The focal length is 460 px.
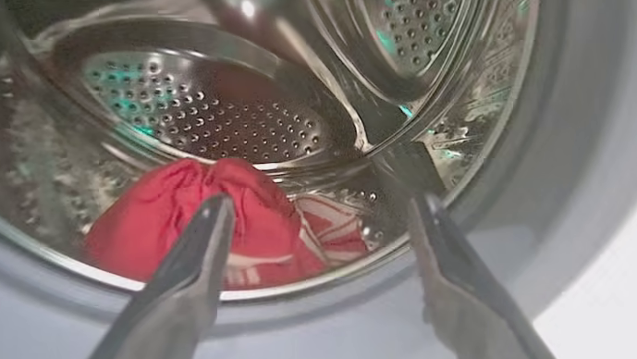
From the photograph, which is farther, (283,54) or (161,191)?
(283,54)

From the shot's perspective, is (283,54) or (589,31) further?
(283,54)

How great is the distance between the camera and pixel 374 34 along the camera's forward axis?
1.566 ft

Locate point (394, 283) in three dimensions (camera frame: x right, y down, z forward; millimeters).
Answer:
(41, 56, 245)

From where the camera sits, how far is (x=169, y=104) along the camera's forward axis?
529 mm

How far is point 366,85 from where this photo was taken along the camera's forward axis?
51.0cm

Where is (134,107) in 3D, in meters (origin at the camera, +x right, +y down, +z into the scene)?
(-0.214, -0.083, 0.529)

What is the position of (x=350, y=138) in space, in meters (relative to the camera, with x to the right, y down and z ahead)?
(0.039, -0.049, 0.546)

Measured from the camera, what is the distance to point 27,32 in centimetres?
46.1

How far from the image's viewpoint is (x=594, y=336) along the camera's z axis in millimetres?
201

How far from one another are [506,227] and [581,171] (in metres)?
0.044

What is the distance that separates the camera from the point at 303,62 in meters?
0.495

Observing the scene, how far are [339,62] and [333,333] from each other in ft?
1.088

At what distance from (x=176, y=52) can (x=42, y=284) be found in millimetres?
311

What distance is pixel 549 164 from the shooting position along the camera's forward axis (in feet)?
0.537

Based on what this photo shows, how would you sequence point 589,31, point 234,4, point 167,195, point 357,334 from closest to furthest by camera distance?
point 589,31
point 357,334
point 167,195
point 234,4

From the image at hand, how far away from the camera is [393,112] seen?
0.525 m

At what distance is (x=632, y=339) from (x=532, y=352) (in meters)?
0.181

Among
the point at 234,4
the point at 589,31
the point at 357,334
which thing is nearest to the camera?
the point at 589,31

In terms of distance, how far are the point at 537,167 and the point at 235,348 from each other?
0.580 feet

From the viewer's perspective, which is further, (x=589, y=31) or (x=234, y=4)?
(x=234, y=4)

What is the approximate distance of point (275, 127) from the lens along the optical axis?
544 mm

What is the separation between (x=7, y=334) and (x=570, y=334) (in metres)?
0.260
